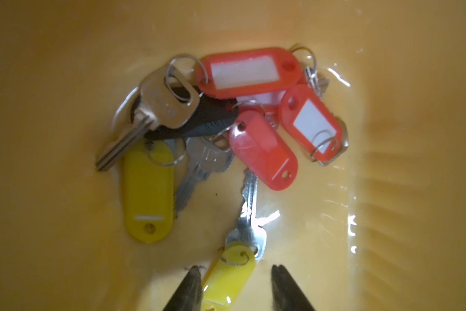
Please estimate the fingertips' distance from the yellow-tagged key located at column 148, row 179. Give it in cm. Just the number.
6

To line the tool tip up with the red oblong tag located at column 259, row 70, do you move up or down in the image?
up

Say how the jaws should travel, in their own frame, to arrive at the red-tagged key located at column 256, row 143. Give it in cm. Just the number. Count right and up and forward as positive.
[1, 6, 2]

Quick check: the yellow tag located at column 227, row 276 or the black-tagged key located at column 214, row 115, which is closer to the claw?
yellow tag

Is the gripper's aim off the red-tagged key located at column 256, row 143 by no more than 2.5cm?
nope

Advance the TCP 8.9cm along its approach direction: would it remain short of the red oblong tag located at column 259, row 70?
nope

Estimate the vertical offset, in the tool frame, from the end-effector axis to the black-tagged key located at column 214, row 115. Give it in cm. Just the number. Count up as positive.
7

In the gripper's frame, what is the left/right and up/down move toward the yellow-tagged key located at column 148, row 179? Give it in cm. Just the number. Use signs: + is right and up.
[-4, 4]

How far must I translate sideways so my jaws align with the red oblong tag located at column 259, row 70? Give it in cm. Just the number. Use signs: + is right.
1

